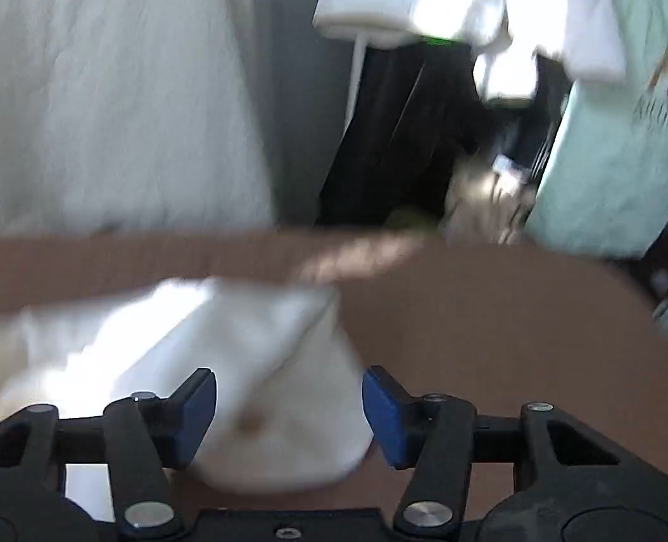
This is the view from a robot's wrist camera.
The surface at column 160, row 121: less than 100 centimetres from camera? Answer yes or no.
yes
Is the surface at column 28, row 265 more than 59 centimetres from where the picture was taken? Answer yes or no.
no
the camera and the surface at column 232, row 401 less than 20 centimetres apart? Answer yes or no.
no
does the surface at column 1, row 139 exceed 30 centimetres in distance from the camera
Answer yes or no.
yes
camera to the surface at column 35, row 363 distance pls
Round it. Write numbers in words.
twenty-nine centimetres
